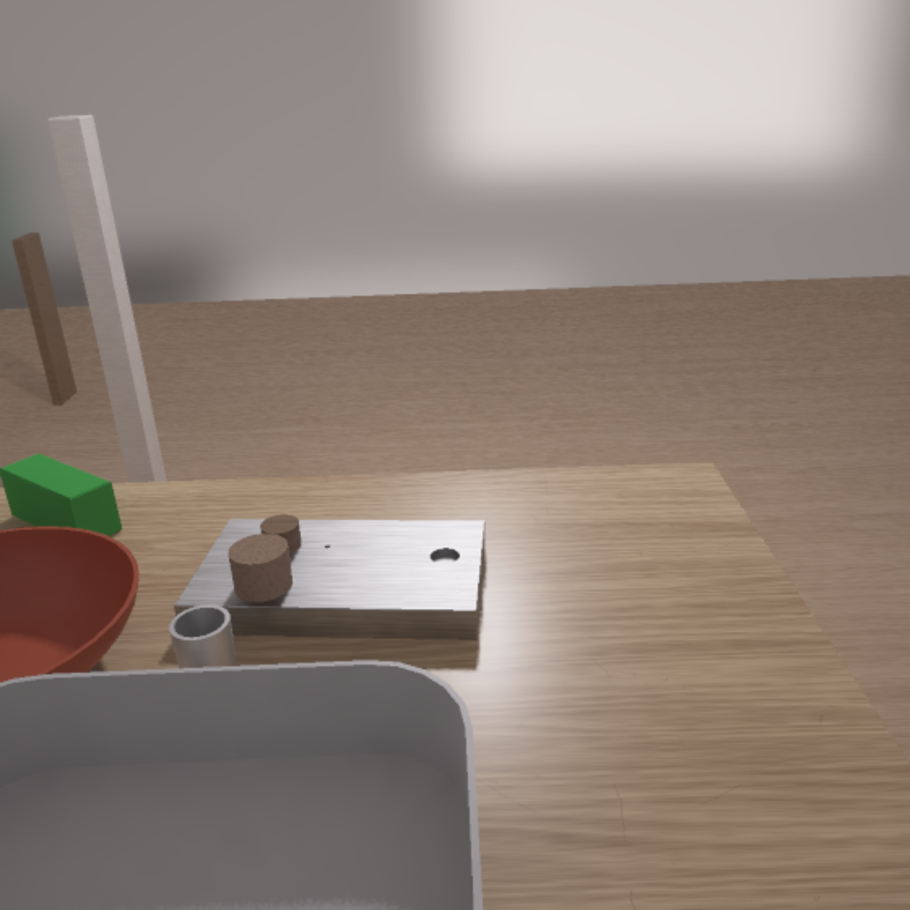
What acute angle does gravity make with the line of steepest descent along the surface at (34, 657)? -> roughly 90°
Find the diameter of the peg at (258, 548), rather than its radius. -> roughly 4 centimetres
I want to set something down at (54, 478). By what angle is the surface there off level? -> roughly 0°
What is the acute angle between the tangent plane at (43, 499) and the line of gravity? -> roughly 1°
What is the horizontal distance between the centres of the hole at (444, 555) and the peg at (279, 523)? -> roughly 12 centimetres
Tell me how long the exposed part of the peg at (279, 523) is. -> roughly 2 centimetres
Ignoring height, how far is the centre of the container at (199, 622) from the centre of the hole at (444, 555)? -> roughly 17 centimetres
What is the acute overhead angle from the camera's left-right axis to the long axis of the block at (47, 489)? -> roughly 35°
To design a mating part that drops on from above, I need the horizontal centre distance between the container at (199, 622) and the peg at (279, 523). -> roughly 12 centimetres
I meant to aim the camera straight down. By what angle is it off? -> roughly 65°
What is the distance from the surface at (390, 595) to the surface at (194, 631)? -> roughly 12 centimetres
